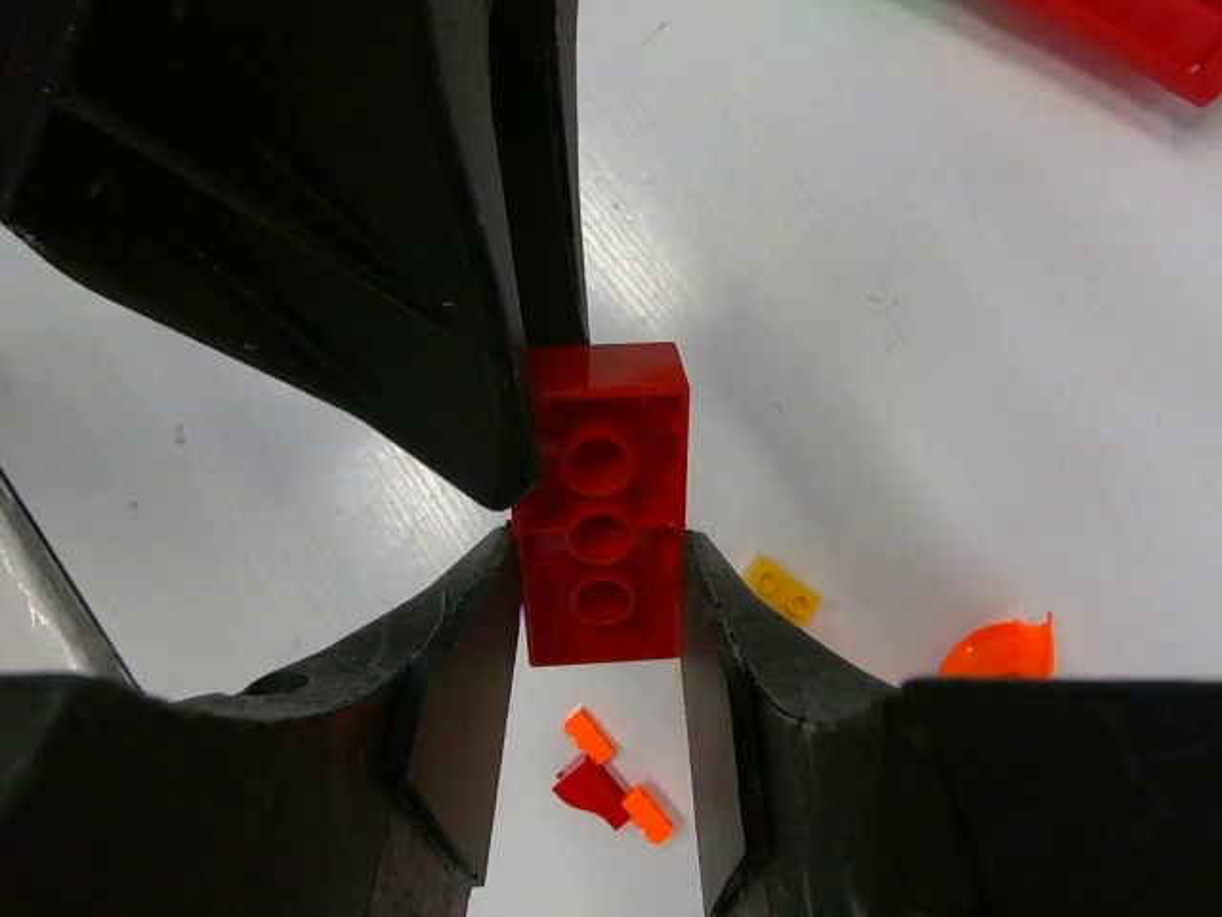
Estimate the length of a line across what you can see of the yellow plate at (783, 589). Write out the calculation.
True size ≈ 3.5 cm
Edge pixels: (748, 565), (814, 614)
Size in the image = √((814 − 748)² + (614 − 565)²) = 82 px
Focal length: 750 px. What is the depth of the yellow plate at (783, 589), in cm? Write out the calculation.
Depth = focal length × true size / size in the image = 750 × 3.5 / 82 = 32.0 cm
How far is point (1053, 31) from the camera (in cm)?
34.0
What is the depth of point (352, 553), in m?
0.35
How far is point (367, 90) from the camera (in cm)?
8.6
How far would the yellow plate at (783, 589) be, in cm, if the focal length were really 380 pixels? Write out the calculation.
Depth = focal length × true size / size in the image = 380 × 3.5 / 82 = 16.2 cm
